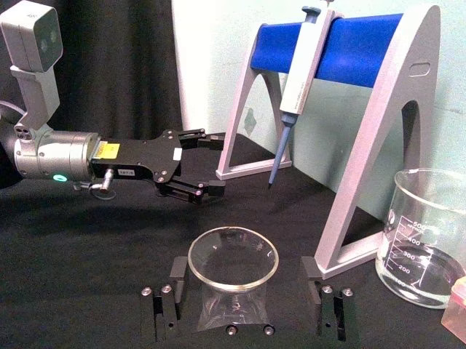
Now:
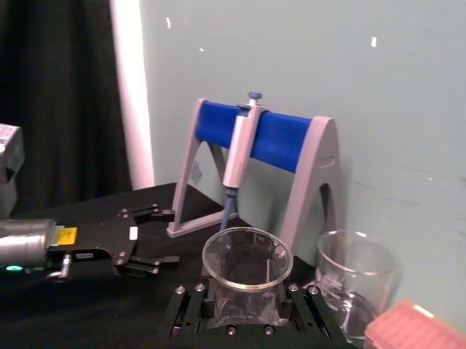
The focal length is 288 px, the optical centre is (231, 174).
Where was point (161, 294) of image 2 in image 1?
[205, 229]
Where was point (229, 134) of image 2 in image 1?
[291, 52]
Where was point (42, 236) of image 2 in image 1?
[84, 146]
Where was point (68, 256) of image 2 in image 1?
[109, 170]
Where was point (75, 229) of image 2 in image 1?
[118, 145]
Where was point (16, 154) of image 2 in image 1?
[52, 42]
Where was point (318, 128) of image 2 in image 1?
[414, 19]
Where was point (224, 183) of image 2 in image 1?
[281, 108]
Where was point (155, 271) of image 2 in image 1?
[198, 193]
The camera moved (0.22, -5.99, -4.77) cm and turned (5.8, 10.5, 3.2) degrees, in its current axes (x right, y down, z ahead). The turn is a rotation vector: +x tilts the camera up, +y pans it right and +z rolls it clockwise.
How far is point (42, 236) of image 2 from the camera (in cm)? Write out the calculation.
In image 1: (84, 146)
Lens distortion: small
Corrected for the turn = (84, 146) rotated by (-5.8, -10.5, -3.2) degrees = (10, 184)
Disparity in y = 184 - 236 = -52 px
Pixels from centre = 184 - 174 = 10 px
Depth = (focal length * move down - pixels from centre * move ahead) / disparity = (288 * (-5.99) - 10 * (-4.77)) / (-52) = (-1725.12 - (-47.7)) / (-52) = -1677.42 / (-52) = 32.3 cm
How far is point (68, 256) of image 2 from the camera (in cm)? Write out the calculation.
In image 1: (109, 170)
Lens distortion: small
Corrected for the turn = (109, 170) rotated by (-5.8, -10.5, -3.2) degrees = (41, 210)
Disparity in y = 210 - 256 = -46 px
Pixels from centre = 210 - 174 = 36 px
Depth = (focal length * move down - pixels from centre * move ahead) / disparity = (288 * (-5.99) - 36 * (-4.77)) / (-46) = (-1725.12 - (-171.72)) / (-46) = -1553.4 / (-46) = 33.8 cm
